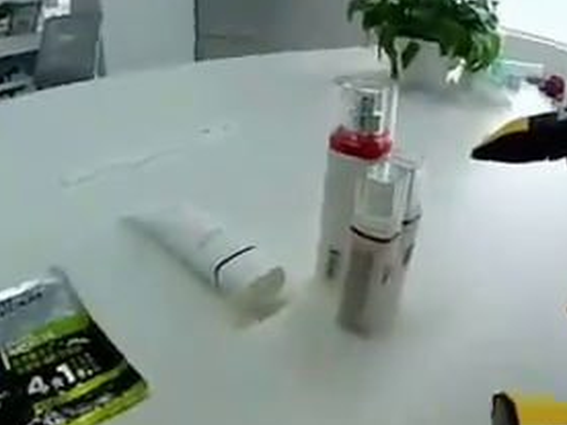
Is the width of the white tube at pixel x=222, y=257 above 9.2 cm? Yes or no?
no
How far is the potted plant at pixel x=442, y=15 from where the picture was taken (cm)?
84.7
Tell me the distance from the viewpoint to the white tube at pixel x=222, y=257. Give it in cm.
33.2
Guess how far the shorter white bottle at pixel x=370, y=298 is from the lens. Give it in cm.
27.7
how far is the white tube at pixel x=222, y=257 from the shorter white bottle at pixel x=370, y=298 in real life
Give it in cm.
11.7
